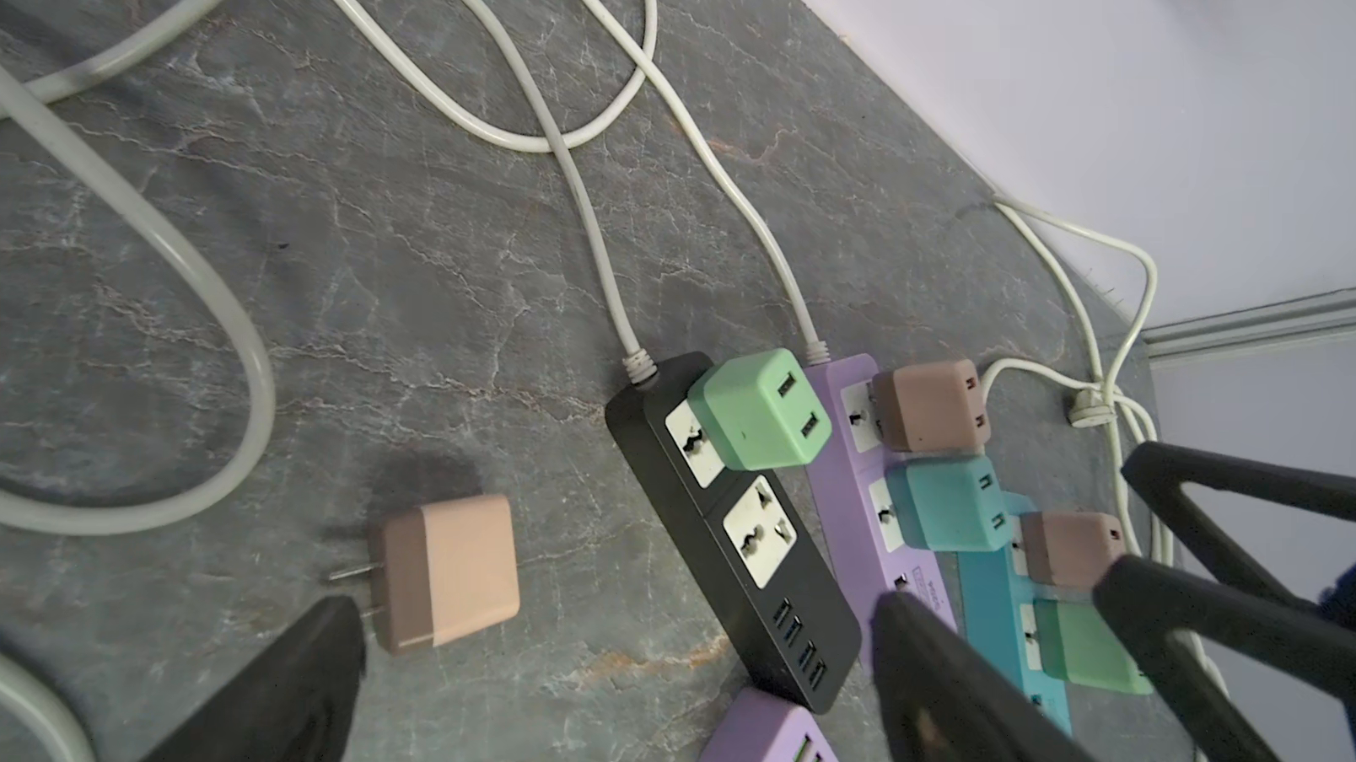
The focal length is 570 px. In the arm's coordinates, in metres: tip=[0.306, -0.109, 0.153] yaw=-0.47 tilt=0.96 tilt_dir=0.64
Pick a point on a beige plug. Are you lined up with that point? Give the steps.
Beige plug: pixel (452, 571)
Going straight down, the gripper lands at: (411, 586)
Gap right in the image ≈ 0.014 m
Gap up in the image ≈ 0.004 m
Image right, in the arm's axes = (cos(yaw), sin(yaw)) = (cos(-0.47), sin(-0.47)) = (0.892, -0.453)
Image up, in the arm's axes = (-sin(yaw), cos(yaw)) = (0.453, 0.892)
Move = gap right * image right + gap up * image up = 0.014 * (0.892, -0.453) + 0.004 * (0.453, 0.892) = (0.014, -0.003) m
Goal = tip + move = (0.306, -0.109) + (0.014, -0.003) = (0.320, -0.112) m
Distance to move = sqrt(0.014^2 + (-0.003)^2) = 0.014 m
Lined up (within 0.02 m)? 0.014 < 0.02, so yes
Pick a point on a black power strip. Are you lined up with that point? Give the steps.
Black power strip: pixel (740, 537)
Going straight down, the gripper lands at: (411, 586)
Gap right in the image ≈ 0.142 m
Gap up in the image ≈ 0.013 m
Image right, in the arm's axes = (cos(yaw), sin(yaw)) = (cos(-0.47), sin(-0.47)) = (0.892, -0.453)
Image up, in the arm's axes = (-sin(yaw), cos(yaw)) = (0.453, 0.892)
Move = gap right * image right + gap up * image up = 0.142 * (0.892, -0.453) + 0.013 * (0.453, 0.892) = (0.133, -0.053) m
Goal = tip + move = (0.306, -0.109) + (0.133, -0.053) = (0.439, -0.162) m
Distance to move = sqrt(0.133^2 + (-0.053)^2) = 0.143 m
Lined up (within 0.02 m)? 0.143 >= 0.02, so no
